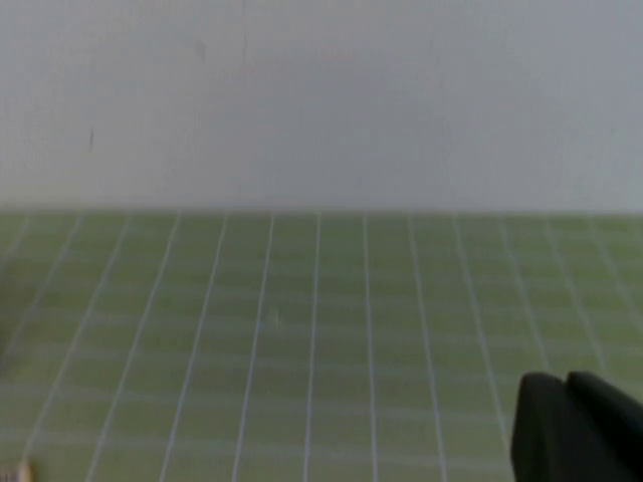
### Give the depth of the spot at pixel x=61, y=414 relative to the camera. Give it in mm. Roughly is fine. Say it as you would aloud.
four hundred sixty-four millimetres

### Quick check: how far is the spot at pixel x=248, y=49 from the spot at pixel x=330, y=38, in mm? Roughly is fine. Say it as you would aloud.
seventy-three millimetres

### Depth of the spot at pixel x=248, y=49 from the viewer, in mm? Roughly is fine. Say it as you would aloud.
five hundred forty-eight millimetres

